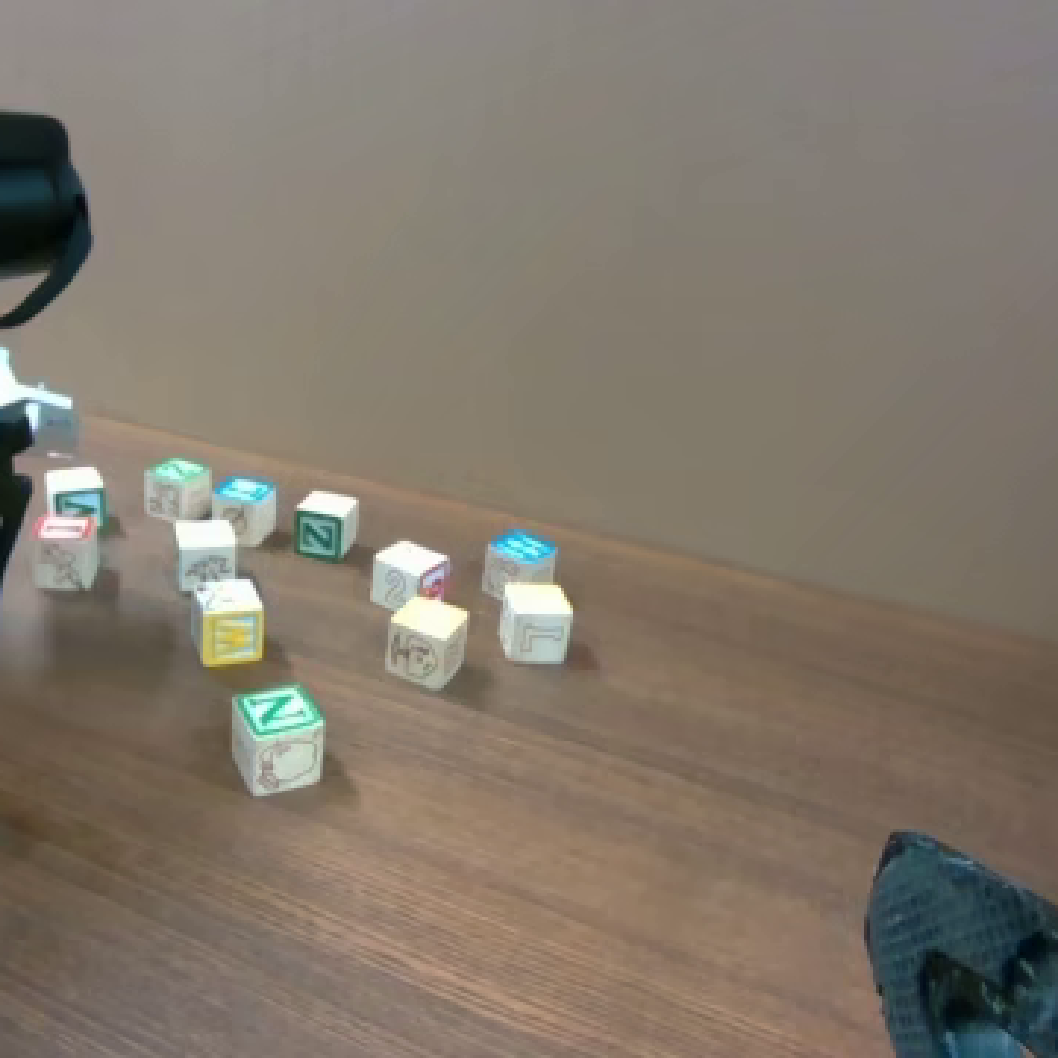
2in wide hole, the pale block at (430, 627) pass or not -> yes
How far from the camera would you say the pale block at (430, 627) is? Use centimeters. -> 45.4
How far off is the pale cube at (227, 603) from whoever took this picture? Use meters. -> 0.454
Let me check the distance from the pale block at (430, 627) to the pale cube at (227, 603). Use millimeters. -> 97
